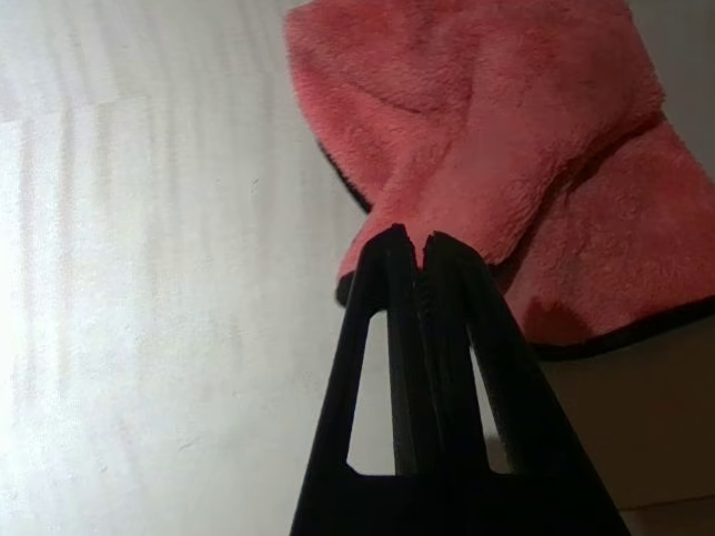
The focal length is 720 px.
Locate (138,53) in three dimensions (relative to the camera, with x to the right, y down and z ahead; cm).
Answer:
(-9.3, -9.1, 30.6)

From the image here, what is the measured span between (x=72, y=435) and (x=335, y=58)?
0.614ft

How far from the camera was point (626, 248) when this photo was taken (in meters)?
0.263

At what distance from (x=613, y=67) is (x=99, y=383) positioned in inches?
9.15

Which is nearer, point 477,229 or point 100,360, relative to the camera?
point 477,229

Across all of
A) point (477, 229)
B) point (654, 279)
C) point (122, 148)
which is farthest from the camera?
point (122, 148)

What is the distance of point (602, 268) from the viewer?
0.861 feet

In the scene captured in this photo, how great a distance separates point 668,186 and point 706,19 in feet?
0.261

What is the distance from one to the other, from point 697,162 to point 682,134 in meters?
0.025

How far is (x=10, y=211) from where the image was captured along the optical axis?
30.5cm

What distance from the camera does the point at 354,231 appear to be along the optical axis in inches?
11.54

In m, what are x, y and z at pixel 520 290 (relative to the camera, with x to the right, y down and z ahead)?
(0.059, 0.008, 0.256)

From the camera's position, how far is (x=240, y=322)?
0.963 ft

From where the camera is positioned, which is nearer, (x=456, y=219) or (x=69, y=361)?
(x=456, y=219)

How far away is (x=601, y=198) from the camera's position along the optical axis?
260mm

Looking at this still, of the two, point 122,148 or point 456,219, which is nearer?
point 456,219

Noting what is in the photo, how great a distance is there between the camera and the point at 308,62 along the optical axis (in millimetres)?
282

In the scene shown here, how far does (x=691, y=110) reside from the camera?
11.26 inches

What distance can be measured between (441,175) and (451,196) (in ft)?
0.043

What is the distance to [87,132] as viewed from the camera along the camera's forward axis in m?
0.305

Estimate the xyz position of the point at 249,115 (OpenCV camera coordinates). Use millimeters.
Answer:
(-45, -63, 300)

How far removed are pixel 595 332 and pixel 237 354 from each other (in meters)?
0.142

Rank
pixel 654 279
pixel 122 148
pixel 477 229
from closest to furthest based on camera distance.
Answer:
pixel 477 229, pixel 654 279, pixel 122 148
